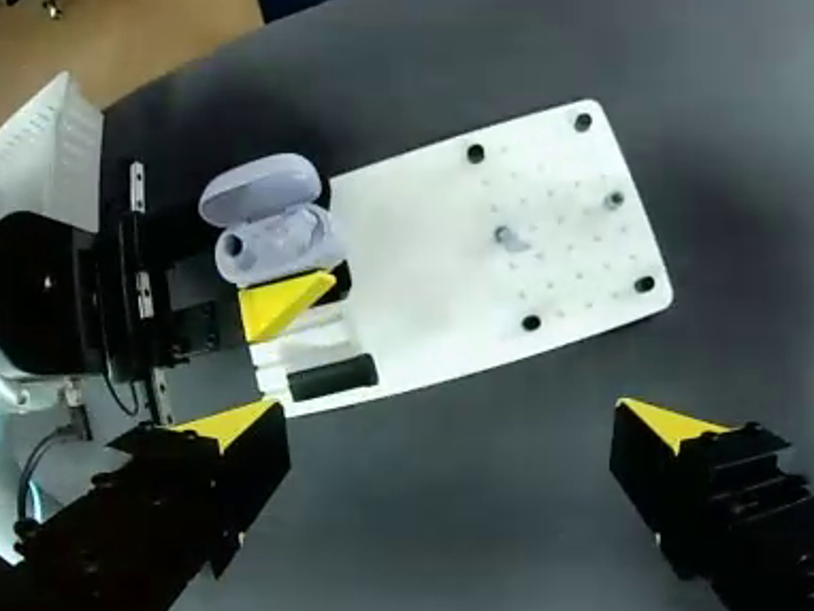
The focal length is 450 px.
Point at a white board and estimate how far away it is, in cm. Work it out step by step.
Pixel: (444, 296)
Edge pixels: (405, 154), (477, 370)
Size in pixels = sqrt((477 - 405)**2 + (370 - 154)**2) = 228 px
True size ~ 15.8 cm
Distance = focal length * true size / size in pixels = 450 * 15.8 / 228 = 31.2 cm
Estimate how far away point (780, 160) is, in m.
0.298
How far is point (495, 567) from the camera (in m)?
0.265
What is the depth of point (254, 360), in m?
0.300
